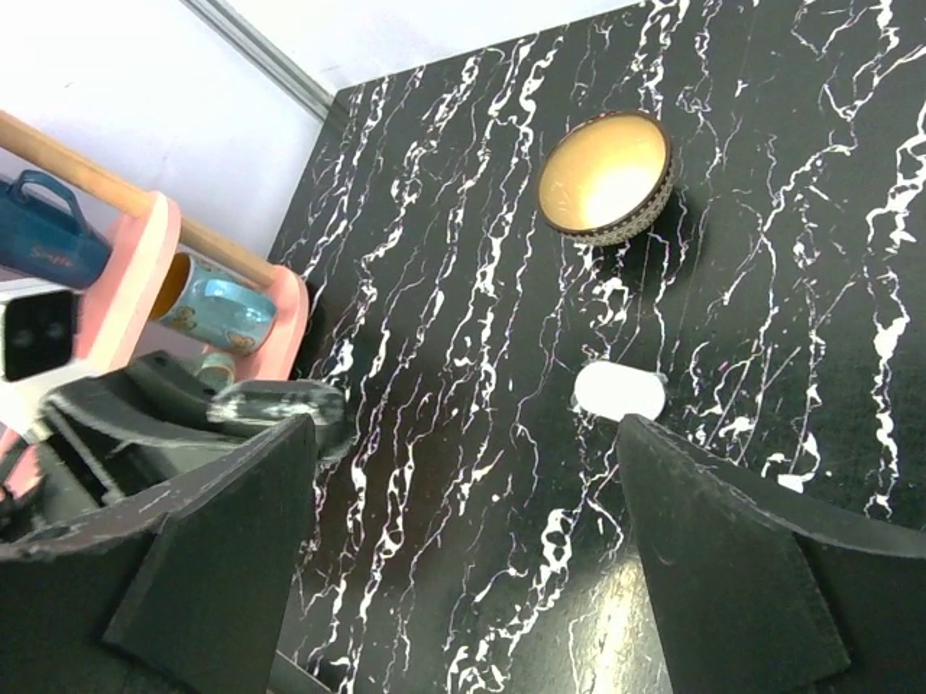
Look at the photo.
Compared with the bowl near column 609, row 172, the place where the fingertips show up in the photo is lower.
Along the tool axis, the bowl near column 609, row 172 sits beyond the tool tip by 0.339m.
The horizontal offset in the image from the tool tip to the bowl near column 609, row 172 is 0.121m to the right.
